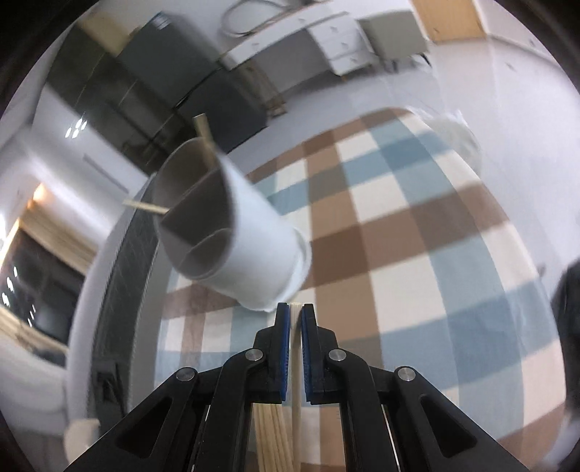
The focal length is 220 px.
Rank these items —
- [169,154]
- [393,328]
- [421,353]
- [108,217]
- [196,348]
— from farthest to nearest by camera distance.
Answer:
[108,217] > [169,154] > [196,348] > [393,328] > [421,353]

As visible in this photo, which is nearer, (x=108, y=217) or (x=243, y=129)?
(x=243, y=129)

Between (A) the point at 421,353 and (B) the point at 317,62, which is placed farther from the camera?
(B) the point at 317,62

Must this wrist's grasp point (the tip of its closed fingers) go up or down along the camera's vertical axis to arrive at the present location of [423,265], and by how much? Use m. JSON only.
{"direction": "up", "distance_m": 0.024}

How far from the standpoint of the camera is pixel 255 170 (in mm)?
466

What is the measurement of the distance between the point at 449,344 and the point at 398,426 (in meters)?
0.14

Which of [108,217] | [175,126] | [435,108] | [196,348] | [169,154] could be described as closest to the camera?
[196,348]

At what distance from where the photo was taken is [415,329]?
0.545 feet

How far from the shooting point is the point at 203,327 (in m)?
0.31

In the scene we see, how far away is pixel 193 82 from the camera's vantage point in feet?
3.79

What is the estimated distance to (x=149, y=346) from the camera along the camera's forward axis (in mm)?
666

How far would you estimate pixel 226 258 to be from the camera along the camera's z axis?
174mm

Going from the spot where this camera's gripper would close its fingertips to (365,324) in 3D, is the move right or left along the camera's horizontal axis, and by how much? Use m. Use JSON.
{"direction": "right", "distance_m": 0.063}

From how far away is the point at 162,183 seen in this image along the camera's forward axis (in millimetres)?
208

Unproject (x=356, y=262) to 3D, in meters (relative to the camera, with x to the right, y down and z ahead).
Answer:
(0.065, 0.010, 0.231)

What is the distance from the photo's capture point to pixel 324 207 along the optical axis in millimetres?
295

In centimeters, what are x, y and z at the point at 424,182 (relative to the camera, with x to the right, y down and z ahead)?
(15.4, -8.3, 22.7)

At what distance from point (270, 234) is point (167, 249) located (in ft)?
0.37

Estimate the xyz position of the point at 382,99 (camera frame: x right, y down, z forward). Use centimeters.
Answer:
(49.8, -87.7, 99.2)

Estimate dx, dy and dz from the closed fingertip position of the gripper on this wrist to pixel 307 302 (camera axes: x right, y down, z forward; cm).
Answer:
(1.2, 1.8, 10.9)

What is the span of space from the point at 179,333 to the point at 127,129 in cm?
214.0

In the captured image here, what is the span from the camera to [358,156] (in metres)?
0.31

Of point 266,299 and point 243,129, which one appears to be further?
point 243,129

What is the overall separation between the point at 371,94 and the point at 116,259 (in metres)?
1.61

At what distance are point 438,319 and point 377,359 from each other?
64 millimetres

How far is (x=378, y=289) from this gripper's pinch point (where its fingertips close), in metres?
0.11

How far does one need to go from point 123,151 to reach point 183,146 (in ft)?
7.51
